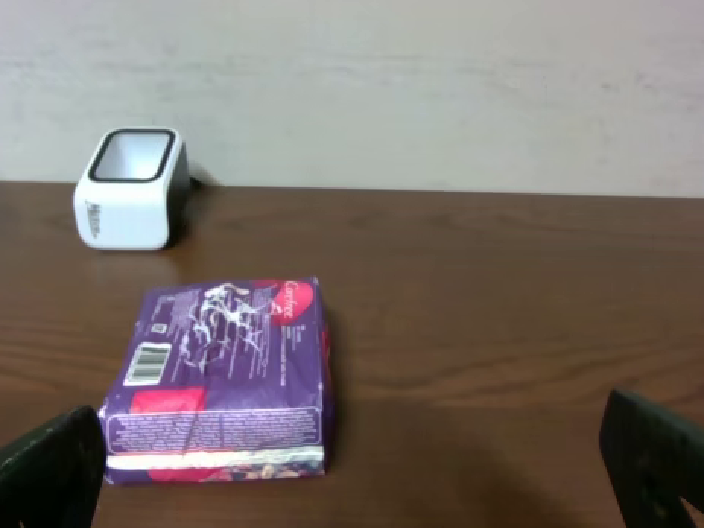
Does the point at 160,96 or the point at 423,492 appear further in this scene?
the point at 160,96

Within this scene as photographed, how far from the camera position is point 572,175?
593 mm

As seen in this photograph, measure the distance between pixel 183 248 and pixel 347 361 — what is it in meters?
0.221

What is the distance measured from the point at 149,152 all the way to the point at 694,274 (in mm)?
529

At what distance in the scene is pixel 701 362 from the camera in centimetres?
35.3

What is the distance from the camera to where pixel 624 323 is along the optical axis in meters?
0.391

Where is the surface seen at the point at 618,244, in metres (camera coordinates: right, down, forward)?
(0.268, -0.020, 0.500)

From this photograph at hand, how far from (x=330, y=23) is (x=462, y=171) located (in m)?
0.223

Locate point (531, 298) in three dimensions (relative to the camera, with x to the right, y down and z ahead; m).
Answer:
(0.150, 0.029, 0.417)

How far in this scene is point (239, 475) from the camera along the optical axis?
25.8 centimetres

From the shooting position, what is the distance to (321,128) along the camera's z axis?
22.37 inches

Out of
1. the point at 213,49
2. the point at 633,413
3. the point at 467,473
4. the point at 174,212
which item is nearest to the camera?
the point at 633,413

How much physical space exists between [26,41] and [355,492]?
569 mm

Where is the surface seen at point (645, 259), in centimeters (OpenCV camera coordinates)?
(28.1, -0.4, 47.5)

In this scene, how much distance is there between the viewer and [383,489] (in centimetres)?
26.6

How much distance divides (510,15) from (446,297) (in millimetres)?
308

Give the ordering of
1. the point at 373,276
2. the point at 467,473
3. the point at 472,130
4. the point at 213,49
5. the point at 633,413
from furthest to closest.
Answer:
1. the point at 472,130
2. the point at 213,49
3. the point at 373,276
4. the point at 467,473
5. the point at 633,413

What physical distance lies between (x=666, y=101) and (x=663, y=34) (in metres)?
0.072

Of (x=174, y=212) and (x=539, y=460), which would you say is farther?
(x=174, y=212)

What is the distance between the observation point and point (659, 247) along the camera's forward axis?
496 mm

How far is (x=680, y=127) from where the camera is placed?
0.562m

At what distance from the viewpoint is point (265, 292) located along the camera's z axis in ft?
1.034

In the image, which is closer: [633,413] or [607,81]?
[633,413]
